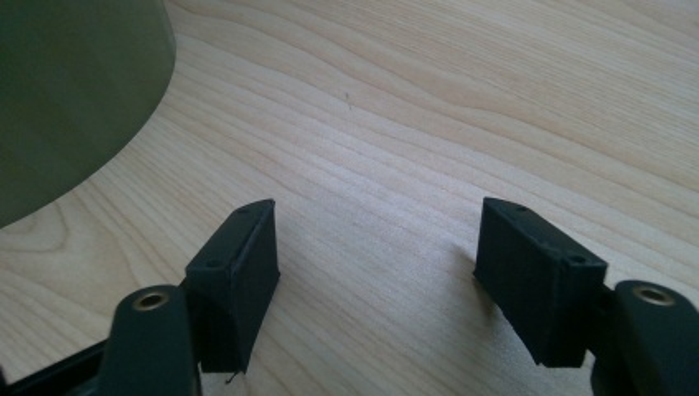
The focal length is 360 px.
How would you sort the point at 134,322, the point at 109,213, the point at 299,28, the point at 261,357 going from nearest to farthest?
1. the point at 134,322
2. the point at 261,357
3. the point at 109,213
4. the point at 299,28

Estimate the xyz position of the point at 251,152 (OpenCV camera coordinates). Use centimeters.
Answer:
(-3.5, -1.6, 13.0)

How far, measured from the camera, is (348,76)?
151 millimetres

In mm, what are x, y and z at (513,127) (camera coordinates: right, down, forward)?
(63, -27, 136)

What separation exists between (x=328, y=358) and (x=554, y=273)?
60 millimetres

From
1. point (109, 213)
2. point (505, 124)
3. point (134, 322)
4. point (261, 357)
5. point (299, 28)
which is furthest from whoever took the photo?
point (299, 28)

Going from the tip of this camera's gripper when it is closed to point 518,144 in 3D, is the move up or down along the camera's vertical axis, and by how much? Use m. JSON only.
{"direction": "up", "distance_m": 0.026}

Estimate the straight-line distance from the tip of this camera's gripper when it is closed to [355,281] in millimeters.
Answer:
20

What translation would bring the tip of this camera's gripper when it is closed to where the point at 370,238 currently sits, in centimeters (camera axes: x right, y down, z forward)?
(-0.2, 0.6, 0.1)

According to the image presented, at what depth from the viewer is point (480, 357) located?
9.5 cm

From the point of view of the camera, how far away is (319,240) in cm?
11.3

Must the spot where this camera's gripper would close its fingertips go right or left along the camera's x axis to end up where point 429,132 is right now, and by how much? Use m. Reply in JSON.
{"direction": "right", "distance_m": 0.022}

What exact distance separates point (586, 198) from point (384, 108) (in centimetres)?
7.8

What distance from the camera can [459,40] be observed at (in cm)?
16.3

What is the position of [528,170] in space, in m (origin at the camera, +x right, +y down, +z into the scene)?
(0.063, -0.010, 0.126)

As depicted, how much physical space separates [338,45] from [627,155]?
0.123m

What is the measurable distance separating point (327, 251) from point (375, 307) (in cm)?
2.2

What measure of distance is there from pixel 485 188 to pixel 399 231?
0.113 ft

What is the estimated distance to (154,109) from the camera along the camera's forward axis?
140mm

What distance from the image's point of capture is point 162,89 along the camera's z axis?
14.3 centimetres

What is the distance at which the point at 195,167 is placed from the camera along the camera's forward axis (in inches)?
5.00

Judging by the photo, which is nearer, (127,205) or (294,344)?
(294,344)

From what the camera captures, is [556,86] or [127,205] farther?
[556,86]

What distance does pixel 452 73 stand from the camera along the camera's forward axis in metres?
0.152

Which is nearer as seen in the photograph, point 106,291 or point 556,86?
point 106,291

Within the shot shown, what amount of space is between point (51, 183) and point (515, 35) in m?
0.194

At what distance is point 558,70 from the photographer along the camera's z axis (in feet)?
0.503
